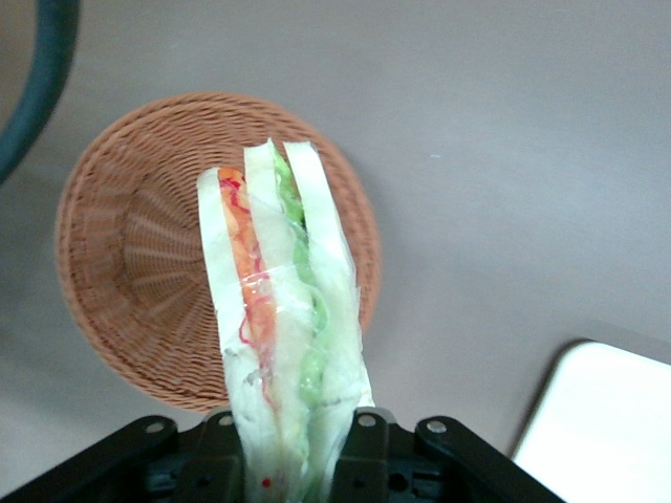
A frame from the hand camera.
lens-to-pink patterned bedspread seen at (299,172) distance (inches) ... not in frame
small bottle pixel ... can't see any small bottle
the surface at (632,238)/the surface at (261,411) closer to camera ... surface at (261,411)
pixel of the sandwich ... (278,315)
